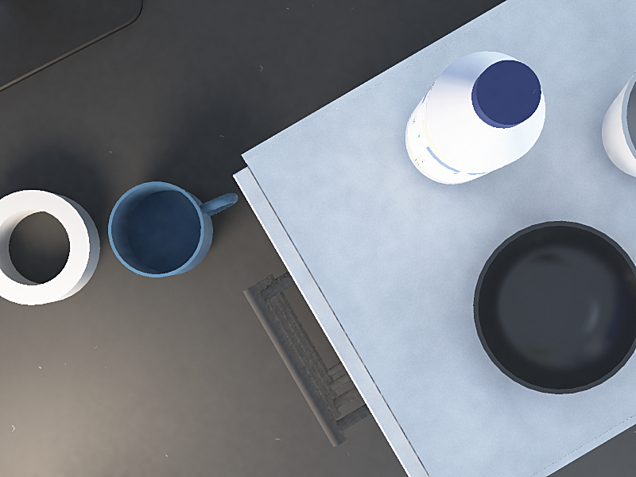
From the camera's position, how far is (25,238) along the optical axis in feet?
3.269

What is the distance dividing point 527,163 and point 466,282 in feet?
0.281

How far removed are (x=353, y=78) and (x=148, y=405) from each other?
15.91 inches

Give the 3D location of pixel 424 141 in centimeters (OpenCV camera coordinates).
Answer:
(5.9, -5.4, 53.1)

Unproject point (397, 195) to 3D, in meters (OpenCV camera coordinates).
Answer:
(0.051, -0.027, 0.609)

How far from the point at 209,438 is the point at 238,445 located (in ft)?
0.101

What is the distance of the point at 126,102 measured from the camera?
999 mm

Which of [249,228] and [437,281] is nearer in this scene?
[437,281]

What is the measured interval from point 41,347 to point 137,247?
0.145 meters

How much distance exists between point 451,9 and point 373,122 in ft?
1.449

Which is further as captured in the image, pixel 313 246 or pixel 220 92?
pixel 220 92

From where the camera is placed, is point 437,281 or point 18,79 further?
point 18,79

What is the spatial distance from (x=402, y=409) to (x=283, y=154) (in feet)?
0.587

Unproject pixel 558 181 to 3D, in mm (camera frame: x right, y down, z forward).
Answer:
(154, -36, 611)

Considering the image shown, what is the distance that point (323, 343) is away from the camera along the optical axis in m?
0.998

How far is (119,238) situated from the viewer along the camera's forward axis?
94.8 centimetres

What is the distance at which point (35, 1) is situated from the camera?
38.98 inches

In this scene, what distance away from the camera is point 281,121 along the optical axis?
3.284 feet

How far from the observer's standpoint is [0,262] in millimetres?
959

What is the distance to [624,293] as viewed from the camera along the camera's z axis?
593 mm

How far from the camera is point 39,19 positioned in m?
0.990
